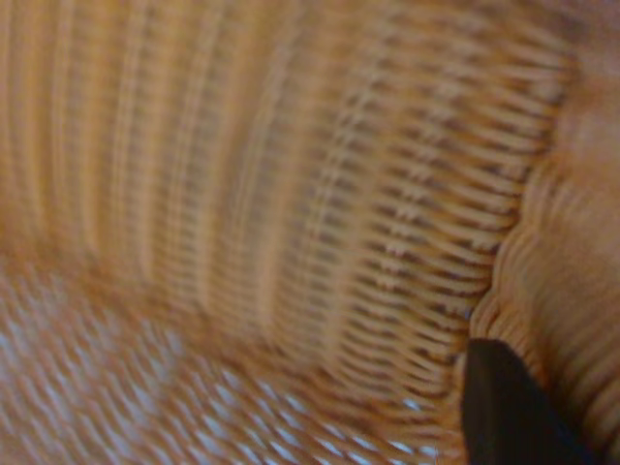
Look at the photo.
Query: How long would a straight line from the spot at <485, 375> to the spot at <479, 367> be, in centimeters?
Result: Approx. 0.5 centimetres.
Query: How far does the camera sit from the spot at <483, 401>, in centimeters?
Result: Approx. 10.4 centimetres.
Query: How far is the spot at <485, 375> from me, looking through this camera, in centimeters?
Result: Approx. 10.9 centimetres.
